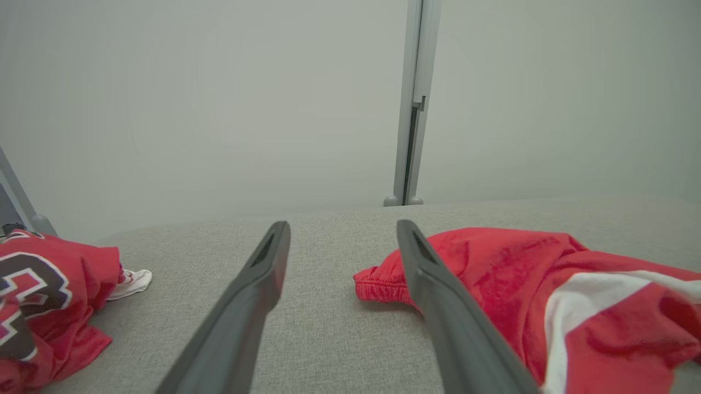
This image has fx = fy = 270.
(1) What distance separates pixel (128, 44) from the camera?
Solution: 524 millimeters
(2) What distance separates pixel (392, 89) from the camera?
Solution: 633 millimeters
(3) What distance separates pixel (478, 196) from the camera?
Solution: 774 millimeters
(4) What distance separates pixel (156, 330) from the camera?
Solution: 223 millimeters
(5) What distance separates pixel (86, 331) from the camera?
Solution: 202 millimeters
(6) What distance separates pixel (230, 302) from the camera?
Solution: 66 millimeters
